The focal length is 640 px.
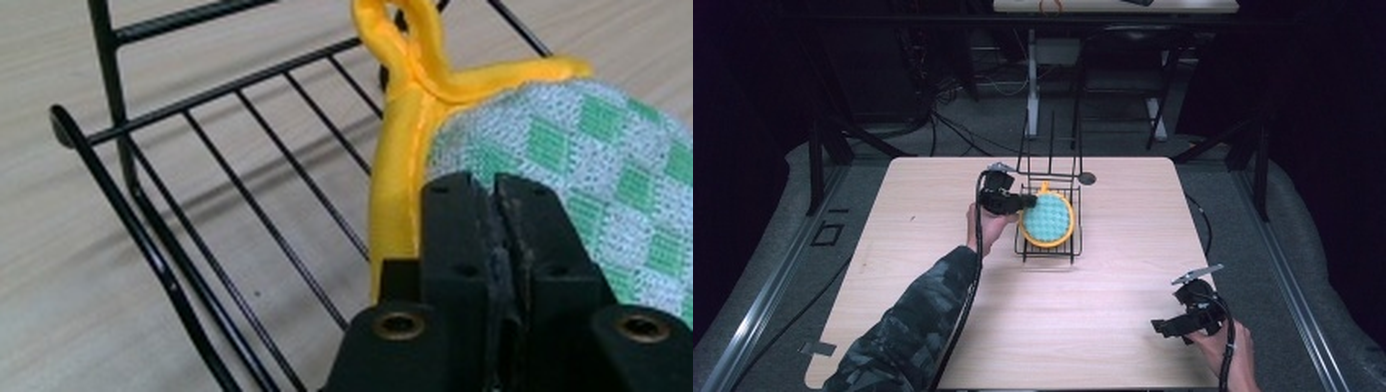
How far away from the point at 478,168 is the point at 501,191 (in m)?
0.019

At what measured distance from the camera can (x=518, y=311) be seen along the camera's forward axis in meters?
0.081

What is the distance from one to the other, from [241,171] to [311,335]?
0.064 m

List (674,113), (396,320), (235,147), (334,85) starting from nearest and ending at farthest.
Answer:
(396,320) → (235,147) → (334,85) → (674,113)

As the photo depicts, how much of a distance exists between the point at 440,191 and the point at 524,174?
27 millimetres

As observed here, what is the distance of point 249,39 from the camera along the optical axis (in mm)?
265

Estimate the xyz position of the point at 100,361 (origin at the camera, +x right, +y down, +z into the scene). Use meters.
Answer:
(-0.067, 0.046, 0.185)

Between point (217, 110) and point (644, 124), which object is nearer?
point (644, 124)

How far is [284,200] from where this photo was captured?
223mm

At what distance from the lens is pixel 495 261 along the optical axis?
0.088 metres

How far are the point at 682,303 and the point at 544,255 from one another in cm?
5.9

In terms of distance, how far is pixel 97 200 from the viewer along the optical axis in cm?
21.3

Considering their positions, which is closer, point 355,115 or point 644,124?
point 644,124

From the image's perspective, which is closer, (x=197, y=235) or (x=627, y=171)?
(x=627, y=171)

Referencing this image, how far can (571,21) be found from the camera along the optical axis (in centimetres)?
31.2

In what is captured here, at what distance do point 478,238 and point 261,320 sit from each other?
123mm

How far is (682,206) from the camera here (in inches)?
5.07

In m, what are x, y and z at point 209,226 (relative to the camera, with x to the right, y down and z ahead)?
(-0.044, 0.010, 0.213)

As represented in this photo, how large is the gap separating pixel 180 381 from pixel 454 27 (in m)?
0.193

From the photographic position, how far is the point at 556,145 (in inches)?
4.98

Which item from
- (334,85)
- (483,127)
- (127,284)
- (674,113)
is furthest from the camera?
(674,113)

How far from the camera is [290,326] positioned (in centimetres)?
19.8

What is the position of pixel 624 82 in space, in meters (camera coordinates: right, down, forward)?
(0.135, -0.055, 0.292)
